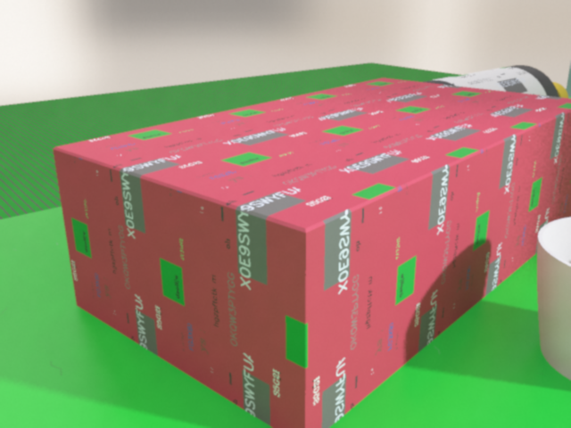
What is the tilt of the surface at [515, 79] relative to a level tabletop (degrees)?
30°

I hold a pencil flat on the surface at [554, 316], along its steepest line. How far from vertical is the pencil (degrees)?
9°

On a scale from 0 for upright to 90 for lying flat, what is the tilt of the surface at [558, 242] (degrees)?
6°

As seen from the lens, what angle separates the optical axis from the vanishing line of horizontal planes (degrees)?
21°

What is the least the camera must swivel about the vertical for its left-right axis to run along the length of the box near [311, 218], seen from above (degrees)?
48°

